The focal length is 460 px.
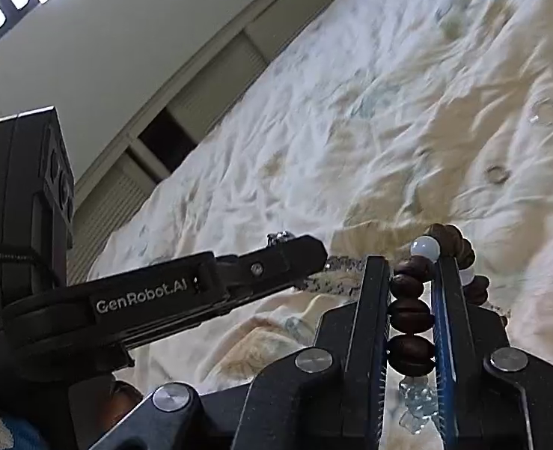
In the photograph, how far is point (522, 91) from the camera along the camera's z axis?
42.0 cm

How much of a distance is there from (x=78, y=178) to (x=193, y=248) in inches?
36.94

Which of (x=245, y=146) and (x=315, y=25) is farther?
(x=315, y=25)

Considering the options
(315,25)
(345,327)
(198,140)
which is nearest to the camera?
(345,327)

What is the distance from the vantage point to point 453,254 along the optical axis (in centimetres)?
11.7

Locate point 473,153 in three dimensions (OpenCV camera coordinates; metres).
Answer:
(0.195, -0.069, 0.426)

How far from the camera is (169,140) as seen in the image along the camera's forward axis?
64.82 inches

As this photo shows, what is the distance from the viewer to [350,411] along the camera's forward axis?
7.6 cm

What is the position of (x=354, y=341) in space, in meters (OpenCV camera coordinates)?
(0.015, 0.024, 0.092)

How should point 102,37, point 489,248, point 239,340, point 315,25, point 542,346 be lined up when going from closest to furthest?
point 542,346, point 489,248, point 239,340, point 315,25, point 102,37

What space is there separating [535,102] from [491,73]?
2.84 inches

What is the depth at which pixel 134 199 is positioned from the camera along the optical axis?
1582mm

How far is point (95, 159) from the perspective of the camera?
1486 millimetres

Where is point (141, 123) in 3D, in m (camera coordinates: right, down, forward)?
(-0.492, -0.331, 1.566)

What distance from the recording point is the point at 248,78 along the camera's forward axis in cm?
178.9

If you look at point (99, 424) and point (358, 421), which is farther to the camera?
point (99, 424)

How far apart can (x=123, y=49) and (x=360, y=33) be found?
95.1cm

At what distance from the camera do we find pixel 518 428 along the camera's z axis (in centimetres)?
6.4

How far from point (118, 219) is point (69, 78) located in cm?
49.4

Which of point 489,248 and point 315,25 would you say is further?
point 315,25

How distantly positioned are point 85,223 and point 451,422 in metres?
1.58

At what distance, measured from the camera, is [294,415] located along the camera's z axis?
72mm

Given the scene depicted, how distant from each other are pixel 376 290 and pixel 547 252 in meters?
0.26
